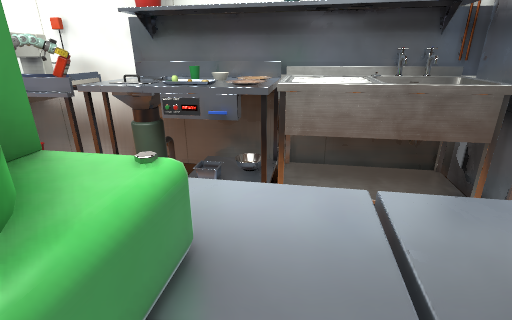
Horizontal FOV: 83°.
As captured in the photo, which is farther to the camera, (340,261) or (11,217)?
(340,261)

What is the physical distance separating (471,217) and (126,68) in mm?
2629

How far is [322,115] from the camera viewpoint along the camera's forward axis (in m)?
1.665

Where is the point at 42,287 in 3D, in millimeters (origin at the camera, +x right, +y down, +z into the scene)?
(-90, 54, 122)

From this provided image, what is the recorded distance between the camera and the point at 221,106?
167.9cm

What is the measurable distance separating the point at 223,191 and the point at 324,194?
0.140 metres

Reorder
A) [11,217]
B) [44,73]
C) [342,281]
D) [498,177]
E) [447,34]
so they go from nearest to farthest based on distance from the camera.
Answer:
[11,217] < [342,281] < [498,177] < [447,34] < [44,73]

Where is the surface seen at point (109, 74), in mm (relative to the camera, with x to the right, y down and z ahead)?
(-1254, -732, 2489)

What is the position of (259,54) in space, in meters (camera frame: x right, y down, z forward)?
(0.027, -0.801, 2.208)

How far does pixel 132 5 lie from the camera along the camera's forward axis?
225.6 cm

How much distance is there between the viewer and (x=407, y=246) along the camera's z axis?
29.2 centimetres

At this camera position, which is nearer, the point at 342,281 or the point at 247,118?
the point at 342,281

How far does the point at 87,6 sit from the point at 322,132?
2.129 meters

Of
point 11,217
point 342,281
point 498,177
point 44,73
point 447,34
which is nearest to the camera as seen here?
point 11,217

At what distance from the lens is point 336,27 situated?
2.051 metres

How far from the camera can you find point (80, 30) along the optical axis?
7.880 feet

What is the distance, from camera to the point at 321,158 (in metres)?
2.403

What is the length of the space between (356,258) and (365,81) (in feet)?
5.381

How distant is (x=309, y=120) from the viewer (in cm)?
168.8

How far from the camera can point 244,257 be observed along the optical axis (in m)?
0.278

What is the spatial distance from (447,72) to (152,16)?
2.195m

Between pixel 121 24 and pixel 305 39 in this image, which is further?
pixel 121 24

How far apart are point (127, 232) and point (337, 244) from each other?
0.206m
